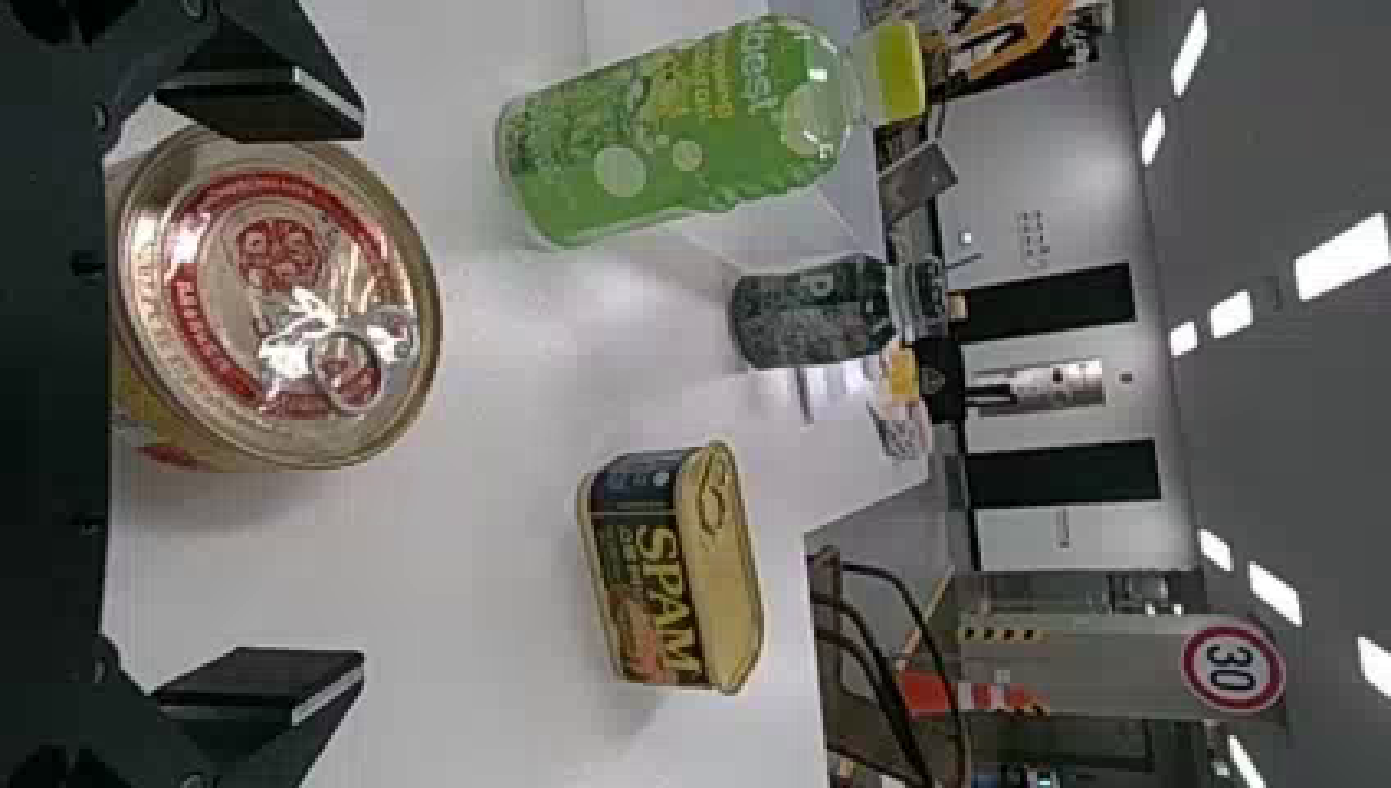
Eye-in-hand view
Teleop here, how wide is the can at <664, 520> so I can set the jaws?
[A] 15.4 centimetres
[B] 3.2 centimetres
[C] 7.0 centimetres
Answer: C
